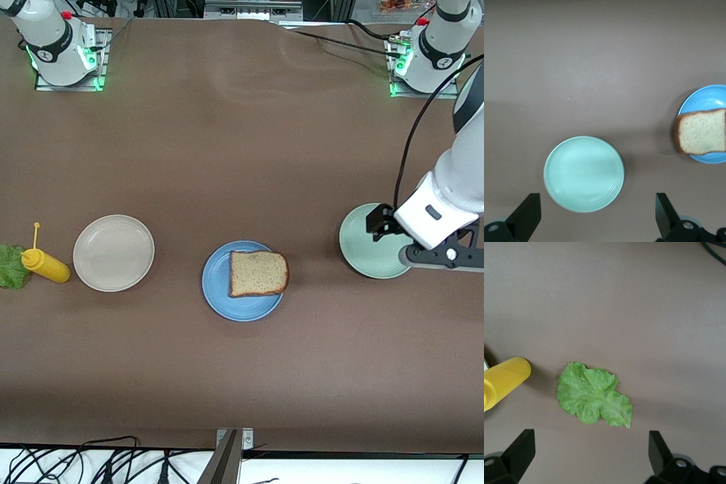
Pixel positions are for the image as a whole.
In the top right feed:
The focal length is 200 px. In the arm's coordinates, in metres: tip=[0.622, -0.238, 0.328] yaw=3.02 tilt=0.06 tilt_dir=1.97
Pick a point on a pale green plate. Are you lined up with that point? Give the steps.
Pale green plate: at (583, 173)
Spot straight below the gripper: (603, 129)
Gap right in the image ≈ -0.054 m
Gap up in the image ≈ -0.113 m
Image right, in the arm's axes = (cos(yaw), sin(yaw)) = (cos(3.02), sin(3.02)) = (-0.993, 0.121)
Image up, in the arm's axes = (-sin(yaw), cos(yaw)) = (-0.121, -0.993)
Move = gap right * image right + gap up * image up = -0.054 * (-0.993, 0.121) + (-0.113) * (-0.121, -0.993) = (0.067, 0.106) m
Goal = tip + move = (0.622, -0.238) + (0.067, 0.106) = (0.689, -0.132) m
Length of the move = sqrt(0.067^2 + 0.106^2) = 0.125 m
Lined up (within 0.02 m)? 0.125 >= 0.02, so no
